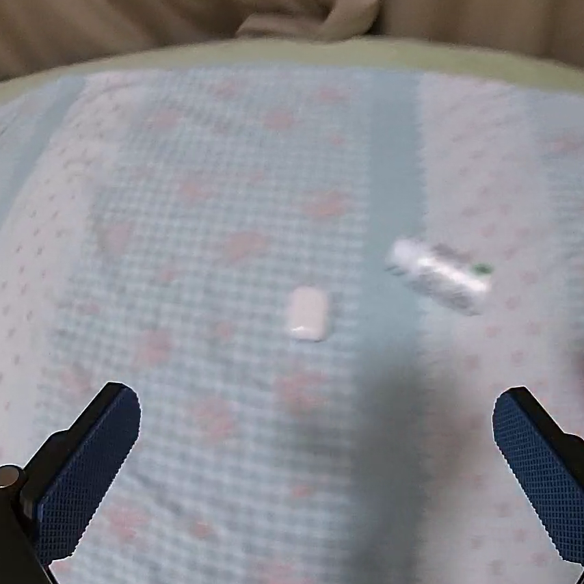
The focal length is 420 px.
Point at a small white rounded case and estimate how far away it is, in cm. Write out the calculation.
Position in the image: (308, 314)
Edges: (286, 312), (328, 314)
Size in pixels = √((328 - 286)² + (314 - 312)²) = 42 px
Real size ≈ 4.5 cm
Depth = focal length × real size / size in pixels = 420 × 4.5 / 42 = 45.0 cm
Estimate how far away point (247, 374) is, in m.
0.42
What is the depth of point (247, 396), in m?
0.41
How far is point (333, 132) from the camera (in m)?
0.58
